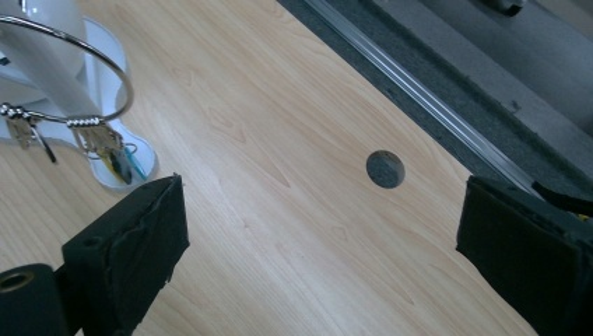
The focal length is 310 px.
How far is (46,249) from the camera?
0.269 m

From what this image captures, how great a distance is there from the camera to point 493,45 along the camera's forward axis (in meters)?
1.476

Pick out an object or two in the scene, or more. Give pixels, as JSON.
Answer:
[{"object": "ring", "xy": [67, 77]}]

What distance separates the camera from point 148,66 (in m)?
0.360

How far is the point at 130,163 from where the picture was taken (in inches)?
11.59

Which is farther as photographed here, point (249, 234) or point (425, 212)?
point (425, 212)

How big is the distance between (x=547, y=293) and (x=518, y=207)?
0.018 m

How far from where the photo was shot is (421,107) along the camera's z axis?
1237 mm

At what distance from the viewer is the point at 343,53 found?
1.269 m

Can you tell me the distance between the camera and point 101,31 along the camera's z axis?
1.178 ft

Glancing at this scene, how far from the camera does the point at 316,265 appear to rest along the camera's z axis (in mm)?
308

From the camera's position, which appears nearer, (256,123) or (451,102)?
(256,123)

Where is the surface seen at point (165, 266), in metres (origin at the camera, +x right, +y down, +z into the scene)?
(-0.033, 0.025, 0.077)

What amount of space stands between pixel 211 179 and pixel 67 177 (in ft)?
0.452

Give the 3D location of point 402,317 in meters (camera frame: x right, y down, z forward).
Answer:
(0.106, 0.150, 0.304)

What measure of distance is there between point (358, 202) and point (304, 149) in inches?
3.43

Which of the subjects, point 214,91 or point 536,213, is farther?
point 214,91

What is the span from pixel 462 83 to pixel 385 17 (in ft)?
1.499
